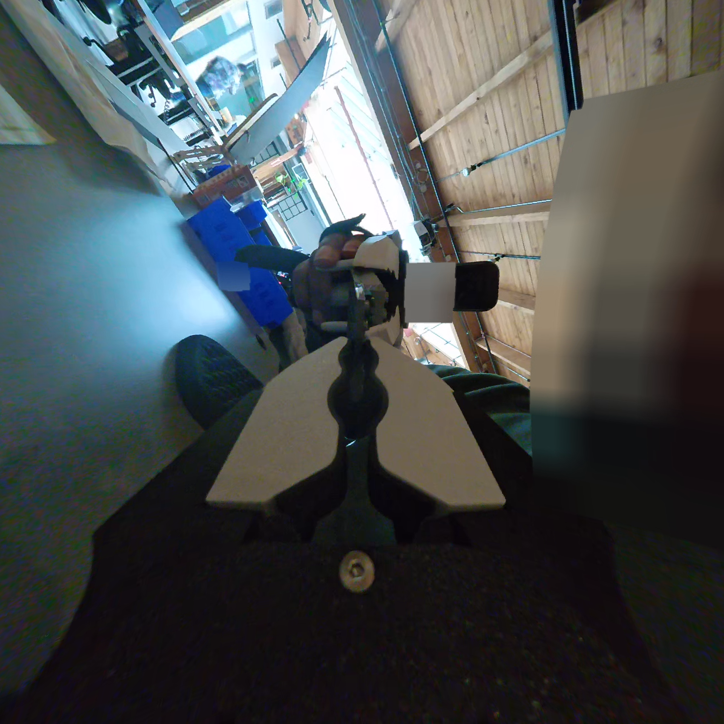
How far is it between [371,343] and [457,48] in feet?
15.23

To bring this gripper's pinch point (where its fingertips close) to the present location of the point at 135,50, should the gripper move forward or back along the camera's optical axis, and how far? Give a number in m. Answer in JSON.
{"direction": "forward", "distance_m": 2.691}

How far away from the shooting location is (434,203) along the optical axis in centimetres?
488.7

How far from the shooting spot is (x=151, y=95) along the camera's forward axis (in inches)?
140.98

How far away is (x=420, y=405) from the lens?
0.294 feet

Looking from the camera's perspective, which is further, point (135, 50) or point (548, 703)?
point (135, 50)

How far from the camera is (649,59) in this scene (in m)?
1.93

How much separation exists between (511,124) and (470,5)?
107.6 cm

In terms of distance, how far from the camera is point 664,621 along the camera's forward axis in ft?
0.52

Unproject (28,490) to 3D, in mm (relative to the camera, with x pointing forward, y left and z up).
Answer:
(130, 143, -55)

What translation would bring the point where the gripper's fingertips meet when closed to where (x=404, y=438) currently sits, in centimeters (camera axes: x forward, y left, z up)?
(-6.6, -1.2, -2.9)

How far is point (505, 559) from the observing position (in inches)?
2.15

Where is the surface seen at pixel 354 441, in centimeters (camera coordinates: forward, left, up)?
(34.8, 0.9, -9.1)

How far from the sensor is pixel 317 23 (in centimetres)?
440.7

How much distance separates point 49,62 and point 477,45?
13.515ft

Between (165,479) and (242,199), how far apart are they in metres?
1.19

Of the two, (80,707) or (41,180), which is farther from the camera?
(41,180)

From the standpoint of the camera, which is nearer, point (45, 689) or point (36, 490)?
point (45, 689)

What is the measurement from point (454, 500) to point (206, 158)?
1385 millimetres

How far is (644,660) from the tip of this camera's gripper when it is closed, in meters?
0.12

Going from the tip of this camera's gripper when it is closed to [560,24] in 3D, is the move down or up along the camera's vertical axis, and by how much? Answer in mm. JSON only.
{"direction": "up", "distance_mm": 2087}

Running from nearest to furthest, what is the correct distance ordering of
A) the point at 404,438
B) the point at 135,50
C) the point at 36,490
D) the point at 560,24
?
the point at 404,438 → the point at 36,490 → the point at 560,24 → the point at 135,50

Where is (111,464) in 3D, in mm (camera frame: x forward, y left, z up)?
(171, 141, -58)

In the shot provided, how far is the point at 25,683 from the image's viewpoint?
102mm

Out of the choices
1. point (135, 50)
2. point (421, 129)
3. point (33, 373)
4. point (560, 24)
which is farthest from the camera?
point (421, 129)

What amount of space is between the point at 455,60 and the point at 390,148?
126.8 cm

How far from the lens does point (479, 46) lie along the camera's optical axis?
2965 mm
